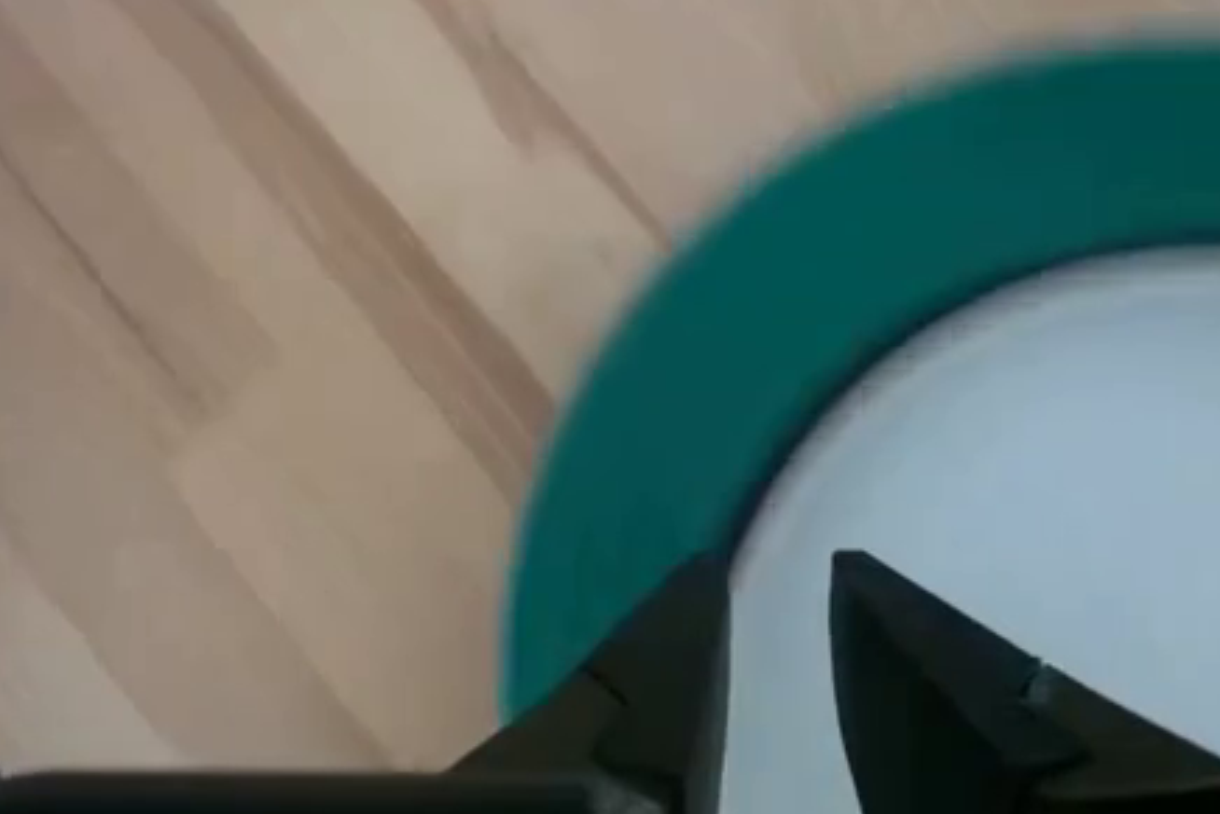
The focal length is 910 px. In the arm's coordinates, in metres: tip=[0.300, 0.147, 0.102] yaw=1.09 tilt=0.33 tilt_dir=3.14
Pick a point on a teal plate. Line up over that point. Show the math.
Teal plate: pixel (684, 426)
Going straight down, the gripper lands at: (802, 488)
Offset right in the picture ~ -0.026 m
Offset up in the picture ~ 0.013 m
Picture right, in the arm's axes = (cos(yaw), sin(yaw)) = (cos(1.09), sin(1.09)) = (0.462, 0.887)
Picture up, in the arm's axes = (-sin(yaw), cos(yaw)) = (-0.887, 0.462)
Move = offset right * picture right + offset up * picture up = -0.026 * (0.462, 0.887) + 0.013 * (-0.887, 0.462) = (-0.024, -0.017) m
Target = tip + move = (0.300, 0.147) + (-0.024, -0.017) = (0.276, 0.130) m
Length of the move = sqrt((-0.024)**2 + (-0.017)**2) = 0.029 m
Already lined up (within 0.02 m)? 0.029 >= 0.02, so no
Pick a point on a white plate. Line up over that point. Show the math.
White plate: pixel (1187, 538)
Going straight down, the gripper lands at: (802, 488)
Offset right in the picture ~ 0.084 m
Offset up in the picture ~ -0.010 m
Picture right, in the arm's axes = (cos(yaw), sin(yaw)) = (cos(1.09), sin(1.09)) = (0.462, 0.887)
Picture up, in the arm's axes = (-sin(yaw), cos(yaw)) = (-0.887, 0.462)
Move = offset right * picture right + offset up * picture up = 0.084 * (0.462, 0.887) + (-0.010) * (-0.887, 0.462) = (0.048, 0.070) m
Target = tip + move = (0.300, 0.147) + (0.048, 0.070) = (0.348, 0.217) m
Length of the move = sqrt(0.048**2 + 0.070**2) = 0.085 m
Already lined up (within 0.02 m)? 0.085 >= 0.02, so no
